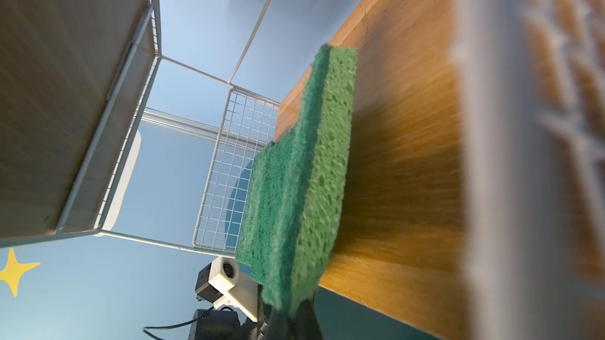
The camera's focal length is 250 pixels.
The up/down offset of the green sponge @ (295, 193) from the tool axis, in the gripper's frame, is 4 cm up.
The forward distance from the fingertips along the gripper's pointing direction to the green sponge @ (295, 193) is 2 cm.
